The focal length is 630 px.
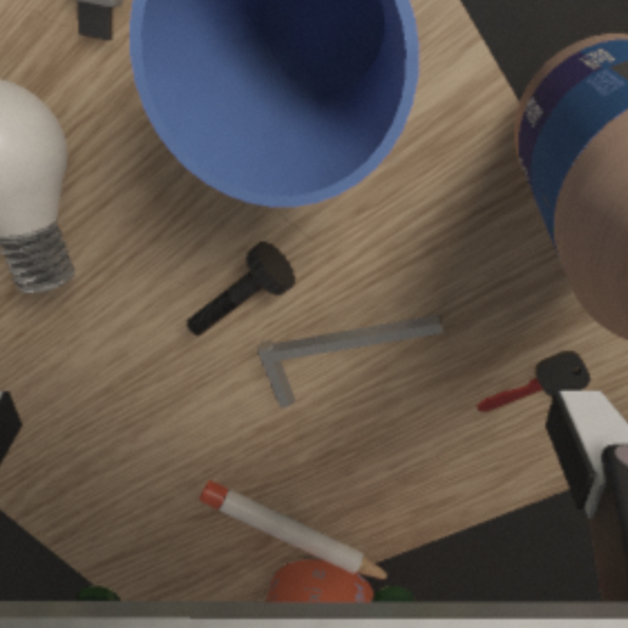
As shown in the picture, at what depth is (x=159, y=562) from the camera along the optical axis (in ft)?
1.333

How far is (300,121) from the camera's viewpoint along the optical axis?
0.216 m

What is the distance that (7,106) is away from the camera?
23.4cm

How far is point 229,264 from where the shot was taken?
292mm

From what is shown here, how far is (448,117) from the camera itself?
245 millimetres

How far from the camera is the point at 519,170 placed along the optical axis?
9.86 inches

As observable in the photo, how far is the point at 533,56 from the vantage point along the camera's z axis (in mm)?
231
